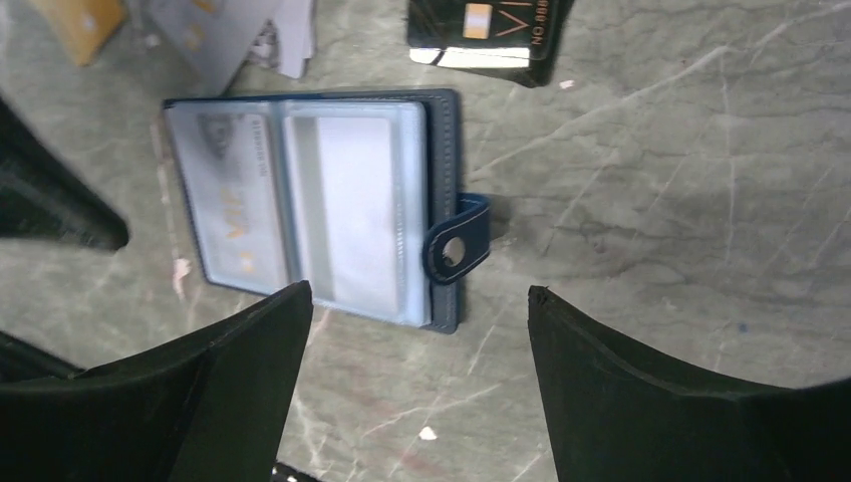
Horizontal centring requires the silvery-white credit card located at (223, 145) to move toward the right.
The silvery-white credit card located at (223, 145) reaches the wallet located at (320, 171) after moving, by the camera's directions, 51 mm right, 15 mm down and 17 mm back.
